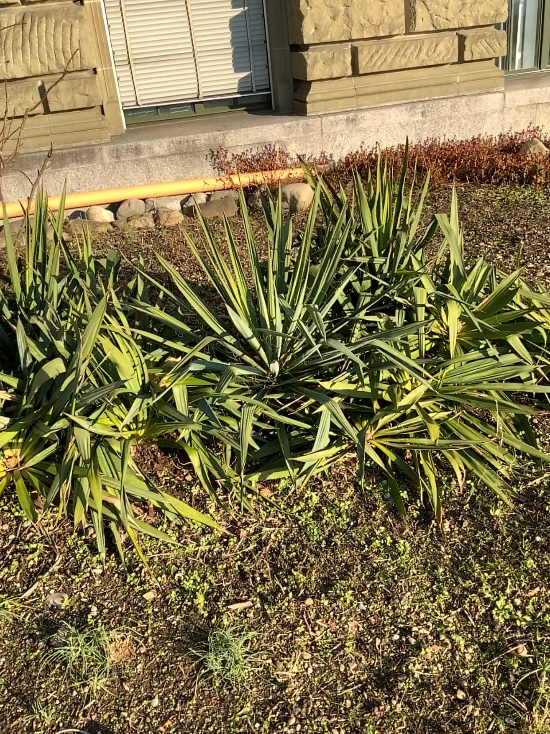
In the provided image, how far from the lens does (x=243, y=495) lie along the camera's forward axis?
2.14 metres

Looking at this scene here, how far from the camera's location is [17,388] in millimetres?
2063

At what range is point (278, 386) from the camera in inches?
92.6

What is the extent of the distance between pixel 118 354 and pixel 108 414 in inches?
7.2

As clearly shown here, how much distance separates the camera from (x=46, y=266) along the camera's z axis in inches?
86.8

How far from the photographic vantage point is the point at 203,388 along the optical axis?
2171 millimetres

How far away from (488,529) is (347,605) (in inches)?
20.2

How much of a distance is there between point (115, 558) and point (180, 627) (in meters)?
0.32

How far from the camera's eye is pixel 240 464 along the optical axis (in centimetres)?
220

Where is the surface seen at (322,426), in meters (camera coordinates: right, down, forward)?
(0.15, 0.19, 2.11)

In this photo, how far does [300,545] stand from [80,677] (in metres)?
0.69

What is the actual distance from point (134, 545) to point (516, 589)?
107 centimetres

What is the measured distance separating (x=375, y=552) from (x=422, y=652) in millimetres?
344

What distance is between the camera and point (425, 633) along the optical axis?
1.70 meters

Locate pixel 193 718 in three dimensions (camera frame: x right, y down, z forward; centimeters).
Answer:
(-18, 79, 152)

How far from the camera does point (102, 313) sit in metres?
2.06

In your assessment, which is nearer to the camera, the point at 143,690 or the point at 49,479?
the point at 143,690

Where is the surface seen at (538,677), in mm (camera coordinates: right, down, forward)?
(615, 724, 1576)

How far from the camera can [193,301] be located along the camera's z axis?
206 cm
